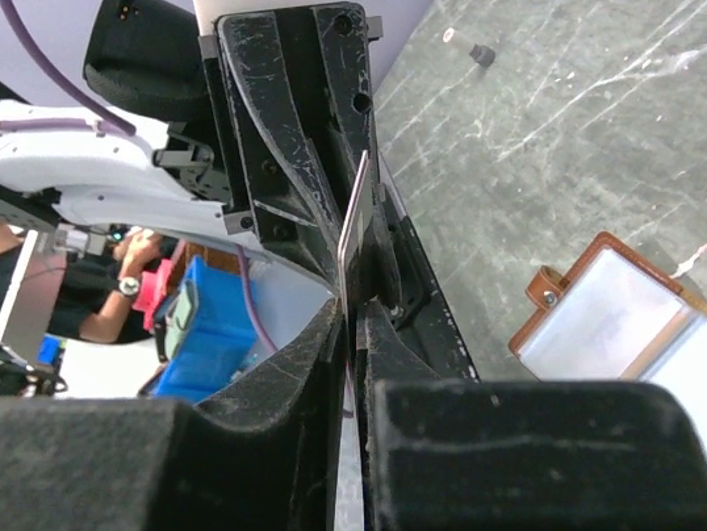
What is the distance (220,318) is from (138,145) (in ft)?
1.559

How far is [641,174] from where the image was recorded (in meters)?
0.336

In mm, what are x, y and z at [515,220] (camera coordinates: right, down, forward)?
(136, -38, 426)

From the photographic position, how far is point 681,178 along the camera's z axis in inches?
12.28

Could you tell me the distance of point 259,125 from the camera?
0.634ft

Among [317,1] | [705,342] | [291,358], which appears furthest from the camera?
[705,342]

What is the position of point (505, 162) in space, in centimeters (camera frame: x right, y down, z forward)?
(13.7, -9.3, 45.7)

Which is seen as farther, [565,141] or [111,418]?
[565,141]

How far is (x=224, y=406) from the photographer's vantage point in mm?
40

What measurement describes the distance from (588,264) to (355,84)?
7.78 inches

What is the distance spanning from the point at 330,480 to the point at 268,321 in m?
0.748

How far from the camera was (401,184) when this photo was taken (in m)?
0.602

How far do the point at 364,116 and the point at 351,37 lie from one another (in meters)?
0.033

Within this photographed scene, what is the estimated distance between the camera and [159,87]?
0.261 meters

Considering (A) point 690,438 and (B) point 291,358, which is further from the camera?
(B) point 291,358

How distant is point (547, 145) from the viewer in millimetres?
418

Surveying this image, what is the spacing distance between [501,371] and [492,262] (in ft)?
0.306

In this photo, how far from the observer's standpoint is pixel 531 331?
341 millimetres

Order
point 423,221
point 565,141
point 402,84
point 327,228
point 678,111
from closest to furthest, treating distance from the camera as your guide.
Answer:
point 327,228 → point 678,111 → point 565,141 → point 423,221 → point 402,84

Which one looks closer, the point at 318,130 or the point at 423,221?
the point at 318,130

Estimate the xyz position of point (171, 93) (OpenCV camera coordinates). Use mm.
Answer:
(-93, -87, 262)

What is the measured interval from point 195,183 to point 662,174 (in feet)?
1.031

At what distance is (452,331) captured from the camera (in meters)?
0.457
